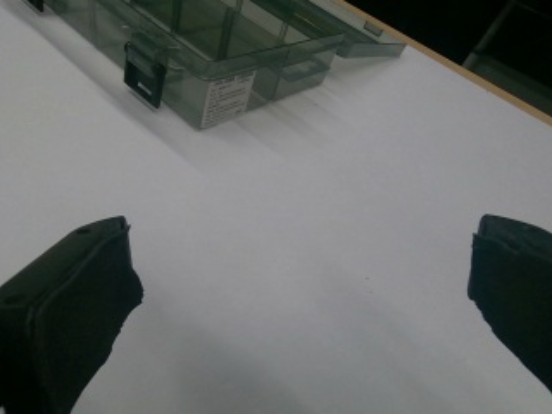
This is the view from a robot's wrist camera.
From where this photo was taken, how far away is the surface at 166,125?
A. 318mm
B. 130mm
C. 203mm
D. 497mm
C
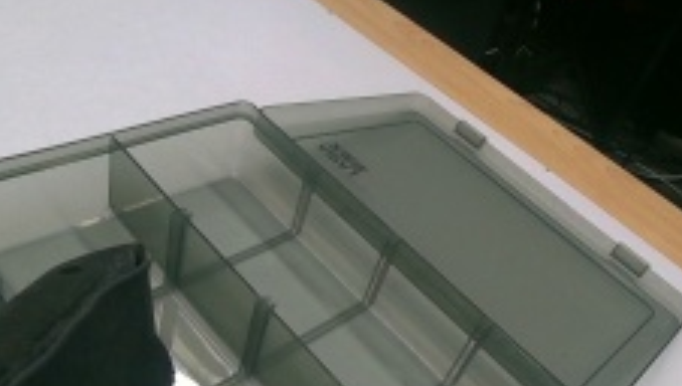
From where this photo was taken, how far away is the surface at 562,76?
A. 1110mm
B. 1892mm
B
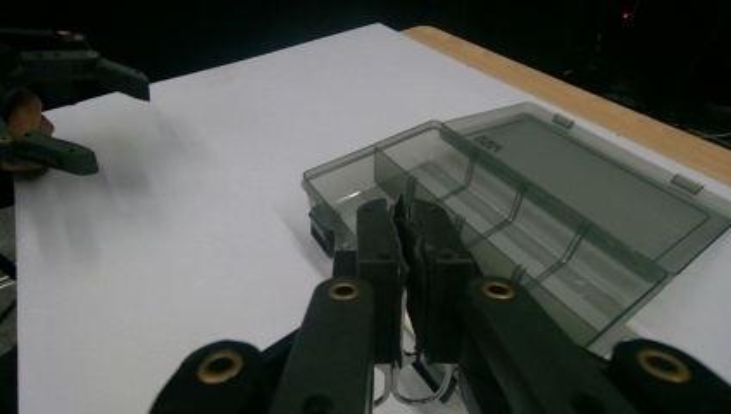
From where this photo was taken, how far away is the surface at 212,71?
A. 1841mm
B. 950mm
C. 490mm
C
